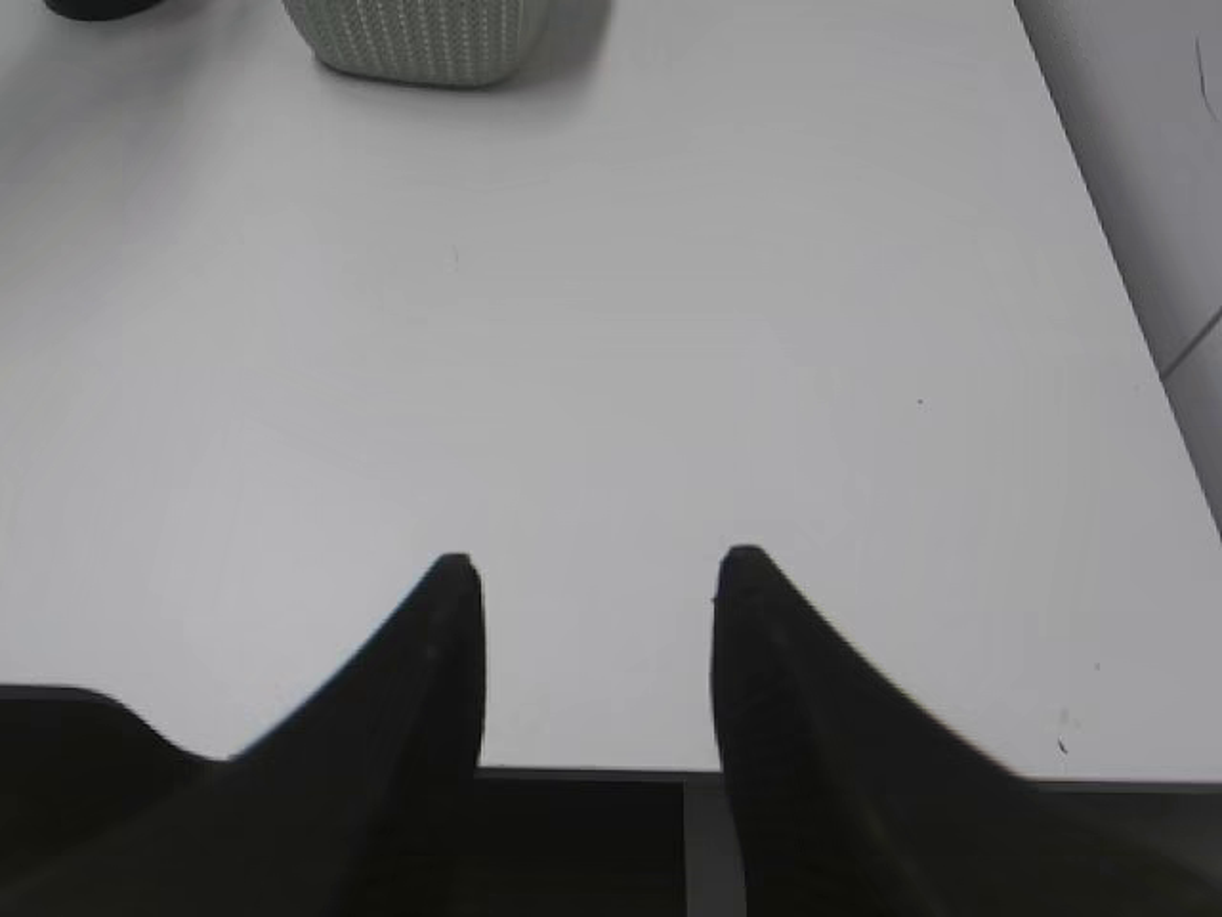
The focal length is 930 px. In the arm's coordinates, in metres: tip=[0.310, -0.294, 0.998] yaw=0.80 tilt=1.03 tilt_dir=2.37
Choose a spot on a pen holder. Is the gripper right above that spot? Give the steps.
Pen holder: at (434, 42)
Where the gripper would land: (593, 887)
Offset right in the image ~ -0.081 m
Offset up in the image ~ 0.387 m
Image right, in the arm's axes = (cos(yaw), sin(yaw)) = (cos(0.80), sin(0.80)) = (0.697, 0.717)
Image up, in the arm's axes = (-sin(yaw), cos(yaw)) = (-0.717, 0.697)
Move = offset right * image right + offset up * image up = -0.081 * (0.697, 0.717) + 0.387 * (-0.717, 0.697) = (-0.334, 0.212) m
Goal = tip + move = (0.310, -0.294) + (-0.334, 0.212) = (-0.024, -0.082) m
Length of the move = sqrt((-0.334)**2 + 0.212**2) = 0.396 m
Lined up (within 0.02 m)? 0.396 >= 0.02, so no
